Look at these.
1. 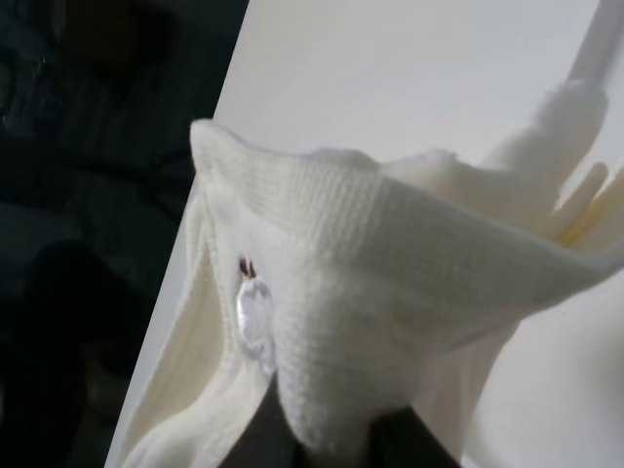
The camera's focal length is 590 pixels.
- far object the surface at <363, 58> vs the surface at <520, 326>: The surface at <363, 58>
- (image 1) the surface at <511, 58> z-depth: 0.29 metres
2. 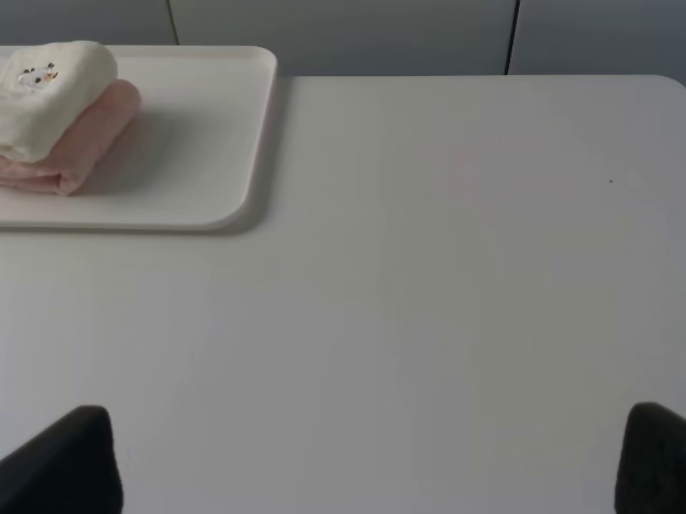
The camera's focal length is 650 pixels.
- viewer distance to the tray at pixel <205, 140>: 0.59 metres
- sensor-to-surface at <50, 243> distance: 0.50 metres
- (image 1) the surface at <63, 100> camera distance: 2.05 metres
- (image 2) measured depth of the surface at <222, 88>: 0.64 metres
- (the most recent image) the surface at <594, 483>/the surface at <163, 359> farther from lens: The surface at <163, 359>
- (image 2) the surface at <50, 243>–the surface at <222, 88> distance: 0.23 metres
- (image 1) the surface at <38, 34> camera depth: 1.94 metres
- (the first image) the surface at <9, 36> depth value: 1.92 metres
